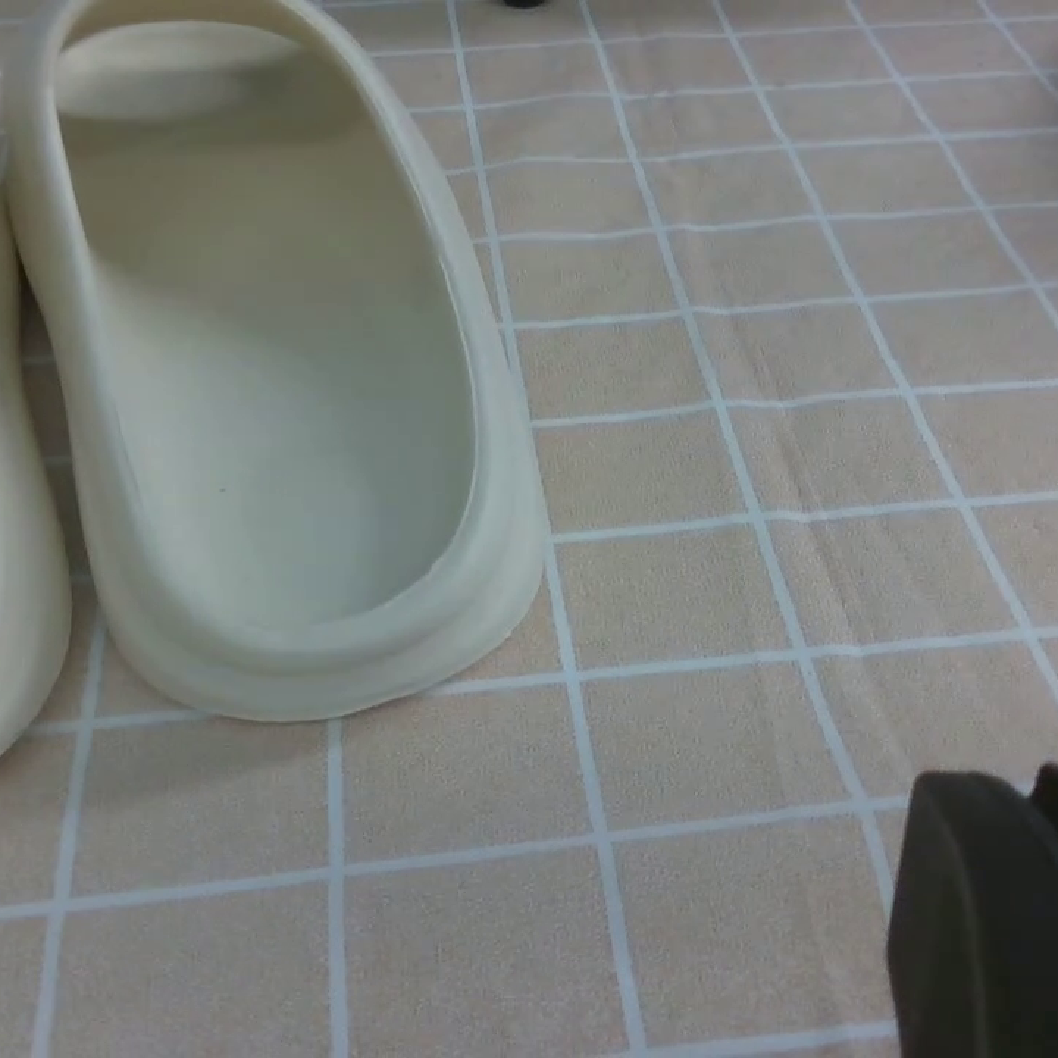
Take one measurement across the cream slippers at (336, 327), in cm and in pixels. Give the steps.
Physical span ≈ 9.1 cm
Endpoints: (64, 389), (485, 294)
Apparent span = √((485 - 64)² + (389 - 294)²) = 432 px
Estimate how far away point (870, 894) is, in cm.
23.3
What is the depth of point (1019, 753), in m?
0.254
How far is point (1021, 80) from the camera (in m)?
0.442
